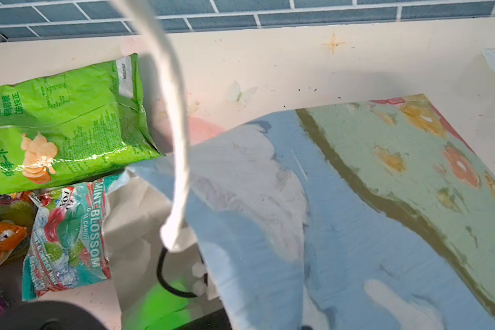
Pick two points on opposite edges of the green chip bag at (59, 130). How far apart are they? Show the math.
Physical size ≈ 13.5 cm
Edge pixels: (47, 76), (72, 183)
Size in pixels = √((72 - 47)² + (183 - 76)²) = 110 px
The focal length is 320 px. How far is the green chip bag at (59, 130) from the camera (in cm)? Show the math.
Distance = focal length · physical size / size in pixels = 320 · 13.5 / 110 = 39.3 cm
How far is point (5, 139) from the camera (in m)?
0.367
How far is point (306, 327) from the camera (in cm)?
8.5
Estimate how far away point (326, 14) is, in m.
0.472
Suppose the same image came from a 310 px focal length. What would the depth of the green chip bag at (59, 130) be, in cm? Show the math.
Distance = focal length · physical size / size in pixels = 310 · 13.5 / 110 = 38.0 cm
